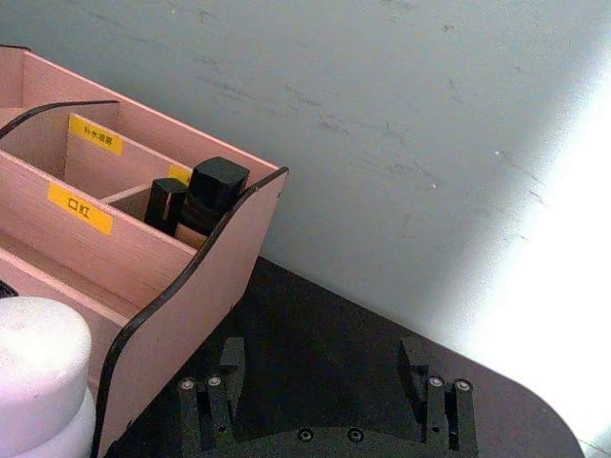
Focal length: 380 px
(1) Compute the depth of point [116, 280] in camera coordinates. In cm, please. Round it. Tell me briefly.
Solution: It's about 25cm away.
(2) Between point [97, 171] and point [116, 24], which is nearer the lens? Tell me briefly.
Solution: Point [97, 171] is closest.
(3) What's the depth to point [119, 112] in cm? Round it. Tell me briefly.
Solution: That's 34cm.
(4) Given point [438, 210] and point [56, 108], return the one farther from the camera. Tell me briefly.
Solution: Point [438, 210], it's more distant.
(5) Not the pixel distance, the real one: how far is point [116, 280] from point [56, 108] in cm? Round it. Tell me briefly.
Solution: About 14cm, straight-line.
